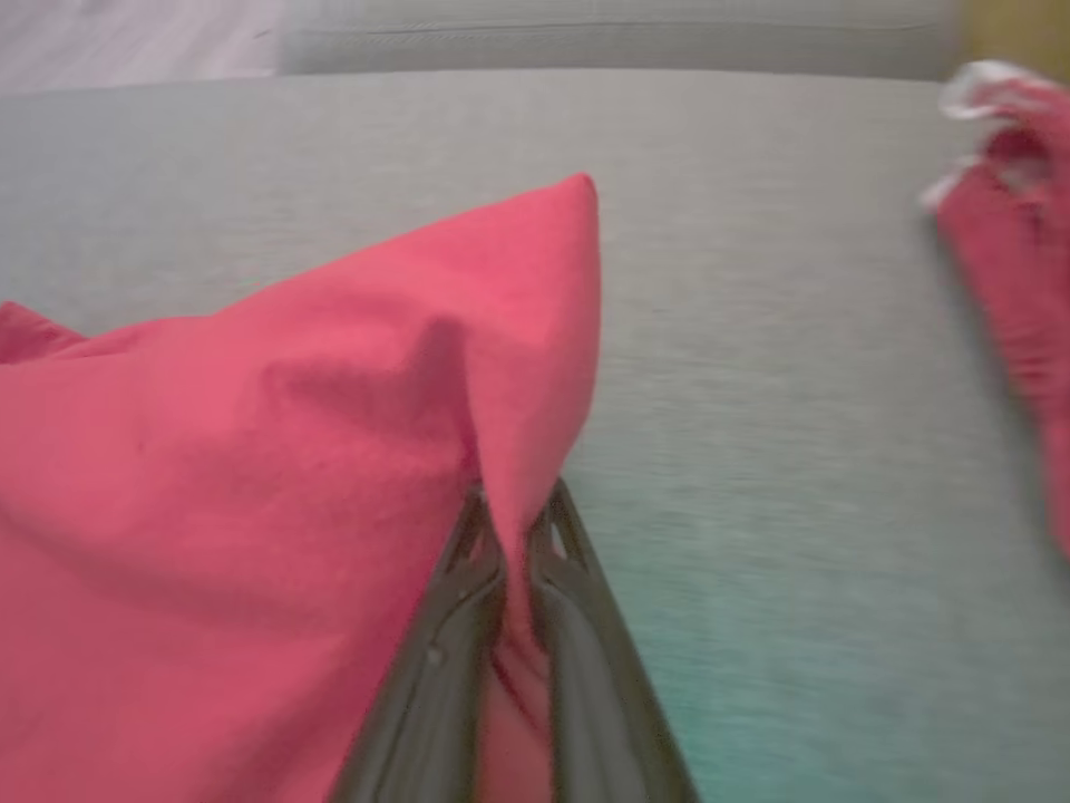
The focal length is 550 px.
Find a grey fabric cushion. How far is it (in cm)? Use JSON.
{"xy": [838, 37], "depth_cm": 36.6}
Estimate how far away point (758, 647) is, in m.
0.131
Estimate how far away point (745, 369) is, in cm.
16.6
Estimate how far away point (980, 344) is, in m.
0.167
